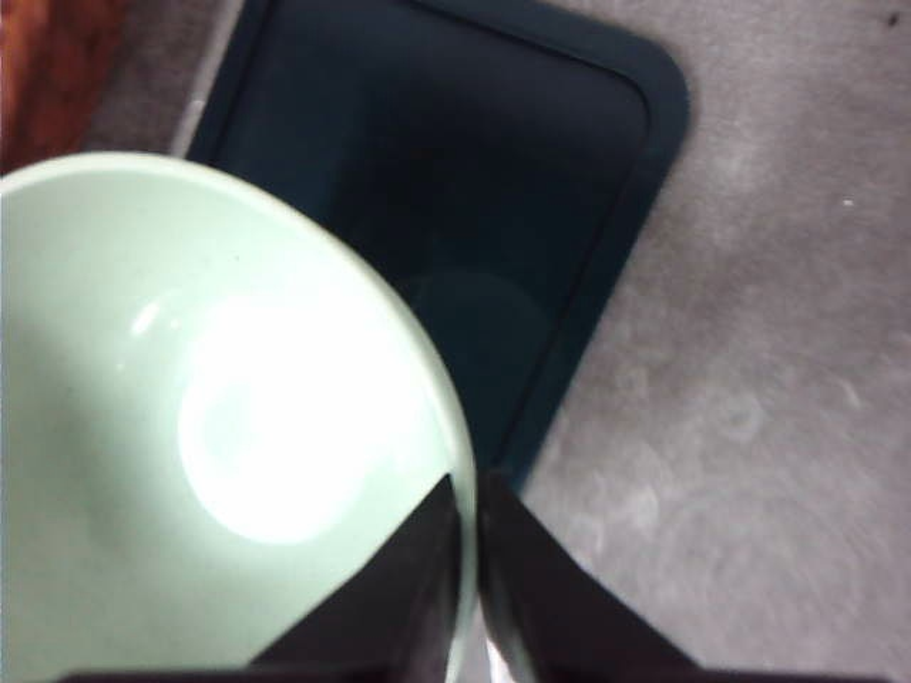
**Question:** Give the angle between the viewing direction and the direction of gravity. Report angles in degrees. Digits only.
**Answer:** 14

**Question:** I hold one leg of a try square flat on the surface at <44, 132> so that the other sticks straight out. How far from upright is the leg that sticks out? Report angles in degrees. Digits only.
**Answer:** 74

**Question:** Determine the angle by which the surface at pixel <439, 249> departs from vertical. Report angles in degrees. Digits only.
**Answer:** 90

